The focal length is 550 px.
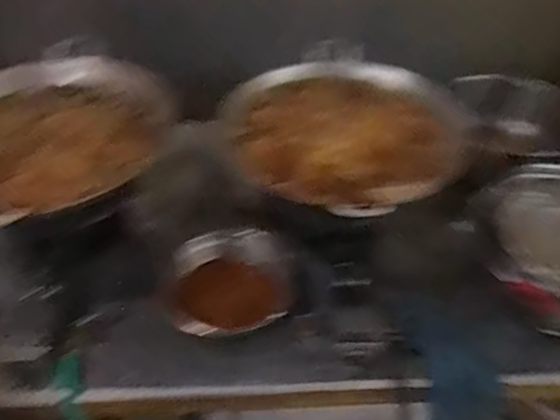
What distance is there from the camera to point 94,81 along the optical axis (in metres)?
1.253

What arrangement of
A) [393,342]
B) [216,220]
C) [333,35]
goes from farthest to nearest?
[333,35]
[216,220]
[393,342]

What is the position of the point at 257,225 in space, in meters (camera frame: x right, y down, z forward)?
(-0.047, 0.033, 1.128)

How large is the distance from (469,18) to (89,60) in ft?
3.114

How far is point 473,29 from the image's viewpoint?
4.648 feet

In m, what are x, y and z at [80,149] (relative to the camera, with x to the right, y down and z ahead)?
(-0.387, -0.116, 1.054)

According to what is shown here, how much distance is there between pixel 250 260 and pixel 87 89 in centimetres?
51.9

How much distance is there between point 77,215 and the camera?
1.078 metres

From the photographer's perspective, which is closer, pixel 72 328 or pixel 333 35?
pixel 72 328

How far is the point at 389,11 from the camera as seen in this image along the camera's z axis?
134.2 centimetres

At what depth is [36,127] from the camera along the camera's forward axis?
1069 millimetres

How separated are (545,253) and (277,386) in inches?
23.79

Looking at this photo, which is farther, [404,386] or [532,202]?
[532,202]

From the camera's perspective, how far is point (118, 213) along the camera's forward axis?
43.44 inches

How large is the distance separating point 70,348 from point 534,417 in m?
1.284

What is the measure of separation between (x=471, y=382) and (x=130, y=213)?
0.729 metres

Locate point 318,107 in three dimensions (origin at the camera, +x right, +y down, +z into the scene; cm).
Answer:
(8.0, -21.0, 111.7)

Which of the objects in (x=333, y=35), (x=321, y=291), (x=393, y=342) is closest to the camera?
(x=393, y=342)

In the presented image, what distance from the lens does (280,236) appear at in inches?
43.40

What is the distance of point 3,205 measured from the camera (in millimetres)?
1024

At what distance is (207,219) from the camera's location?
1162 mm

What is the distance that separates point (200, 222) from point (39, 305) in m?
0.354

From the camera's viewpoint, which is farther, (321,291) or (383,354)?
(321,291)
